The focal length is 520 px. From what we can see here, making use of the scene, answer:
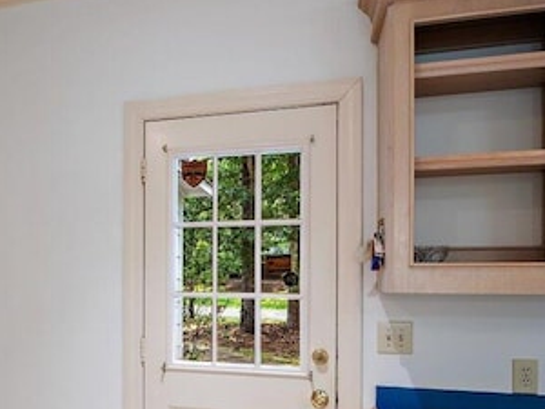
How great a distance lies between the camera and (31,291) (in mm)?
2164

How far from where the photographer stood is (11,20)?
2319 millimetres

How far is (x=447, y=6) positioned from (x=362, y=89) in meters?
0.38

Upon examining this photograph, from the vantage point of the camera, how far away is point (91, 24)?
2268 millimetres

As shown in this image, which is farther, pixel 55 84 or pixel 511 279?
pixel 55 84

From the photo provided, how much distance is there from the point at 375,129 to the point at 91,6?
132 cm

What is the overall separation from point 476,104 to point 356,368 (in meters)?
1.03

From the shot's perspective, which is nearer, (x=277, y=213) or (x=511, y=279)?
(x=511, y=279)

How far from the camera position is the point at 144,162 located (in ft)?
7.10

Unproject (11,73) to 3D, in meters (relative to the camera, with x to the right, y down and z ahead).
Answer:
(-1.20, -0.61, 2.29)

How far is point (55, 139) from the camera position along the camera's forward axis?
2227 millimetres

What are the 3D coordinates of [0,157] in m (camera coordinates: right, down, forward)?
(-1.25, -0.23, 2.25)

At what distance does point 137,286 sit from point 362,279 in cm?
89

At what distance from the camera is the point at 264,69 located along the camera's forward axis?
2.17 metres

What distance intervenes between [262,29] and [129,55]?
56 centimetres

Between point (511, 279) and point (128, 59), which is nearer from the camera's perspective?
point (511, 279)

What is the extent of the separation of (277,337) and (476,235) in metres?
0.80

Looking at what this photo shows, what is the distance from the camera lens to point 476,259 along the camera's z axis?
2.00m

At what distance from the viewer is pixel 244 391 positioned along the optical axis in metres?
2.03

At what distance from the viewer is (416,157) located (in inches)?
76.1

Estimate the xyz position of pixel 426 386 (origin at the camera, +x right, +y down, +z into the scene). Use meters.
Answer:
(0.54, 0.67, 1.98)
